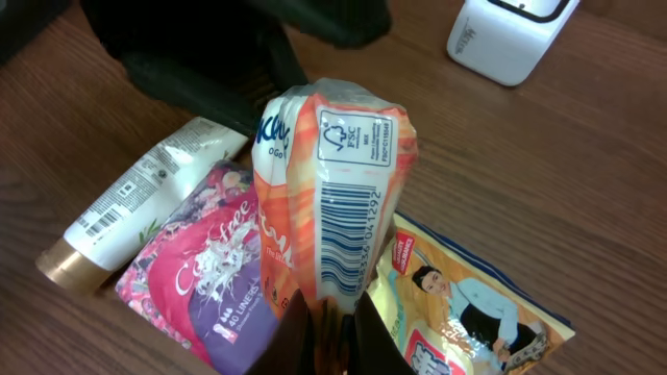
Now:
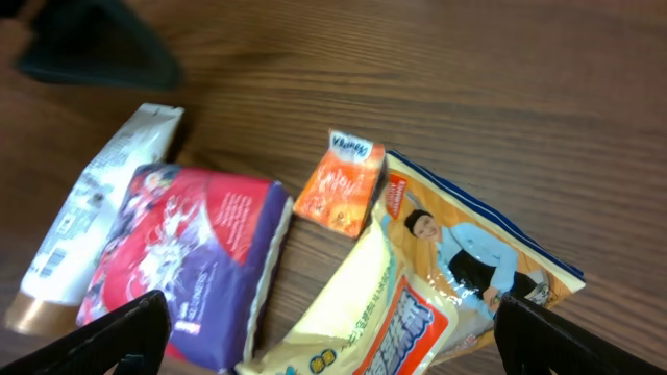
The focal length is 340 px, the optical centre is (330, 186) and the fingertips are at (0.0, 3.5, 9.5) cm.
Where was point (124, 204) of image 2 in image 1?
[197, 191]
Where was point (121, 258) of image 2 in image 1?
[178, 242]
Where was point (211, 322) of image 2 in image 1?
[247, 336]
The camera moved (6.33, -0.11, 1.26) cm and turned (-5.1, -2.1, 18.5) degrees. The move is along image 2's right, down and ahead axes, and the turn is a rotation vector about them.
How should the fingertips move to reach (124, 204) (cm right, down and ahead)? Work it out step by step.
In image 1: (197, 191)
Lens distortion: small
With the camera's turn undone = (197, 191) rotated by (5.1, 2.1, -18.5) degrees = (215, 201)
Shift in x = 215 - 124 = 91 px
Pixels from centre = 215 - 330 = -115 px
Depth = (focal length · move right - pixels from centre · move ahead) / shift = (340 · 6.33 - (-115) · 1.26) / 91 = (2152.2 - (-144.9)) / 91 = 2297.1 / 91 = 25.2 cm
Right of the camera ≈ -15.4 cm
Down from the camera ≈ 1.4 cm
Offset = (right, down, depth) - fingertips = (-15.4, 1.4, 25.2) - (0.0, 3.5, 9.5) = (-15.4, -2.1, 15.7) cm
Would the fingertips close on that exact spot? no
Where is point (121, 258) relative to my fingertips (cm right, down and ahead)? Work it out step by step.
In image 1: (178, 242)
Lens distortion: small
With the camera's turn undone = (178, 242) rotated by (5.1, 2.1, -18.5) degrees = (215, 253)
Shift in x = 215 - 121 = 94 px
Pixels from centre = 215 - 330 = -115 px
Depth = (focal length · move right - pixels from centre · move ahead) / shift = (340 · 6.33 - (-115) · 1.26) / 94 = (2152.2 - (-144.9)) / 94 = 2297.1 / 94 = 24.4 cm
Right of the camera ≈ -15.2 cm
Down from the camera ≈ 5.3 cm
Offset = (right, down, depth) - fingertips = (-15.2, 5.3, 24.4) - (0.0, 3.5, 9.5) = (-15.2, 1.8, 14.9) cm
Would the fingertips close on that exact spot? no
